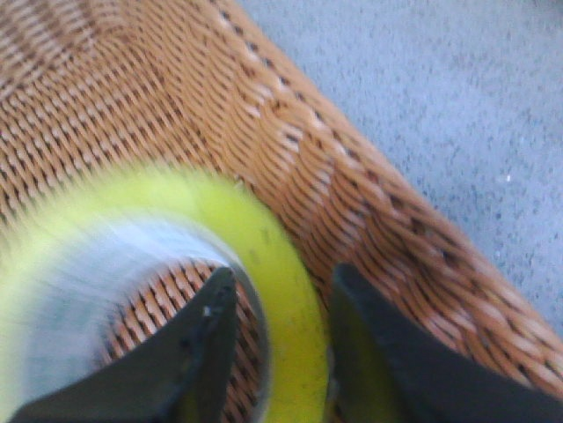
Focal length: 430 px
Where do I need to move, side to side and up and down, to be pointing at the blurred tape at 273,252, in centimetres? Roughly is fine.
0 to the left, then 1 up
After a 0.8 centimetres push forward along its pointing axis, is the end effector still shy of the blurred tape at 273,252? (Y/N)
Y
